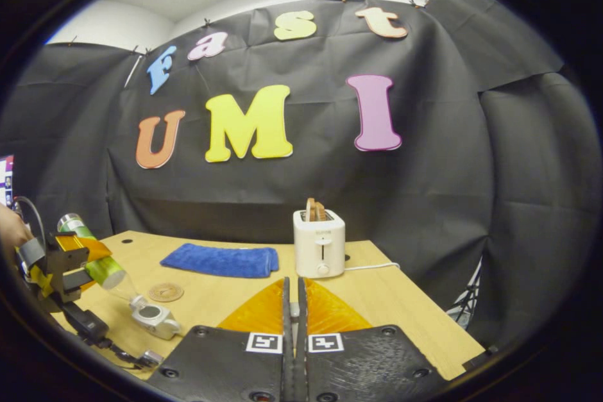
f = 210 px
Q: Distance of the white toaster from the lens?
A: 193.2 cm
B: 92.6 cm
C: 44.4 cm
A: C
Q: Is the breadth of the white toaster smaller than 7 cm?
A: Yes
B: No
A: B
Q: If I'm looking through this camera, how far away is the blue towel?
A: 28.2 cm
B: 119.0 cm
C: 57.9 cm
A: C
